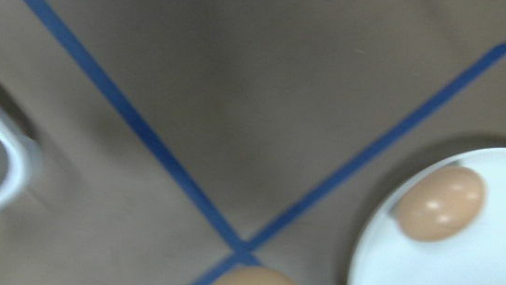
Hey, how wide's the brown egg at [445, 202]? (Unit: centimetres)
Answer:
6.1
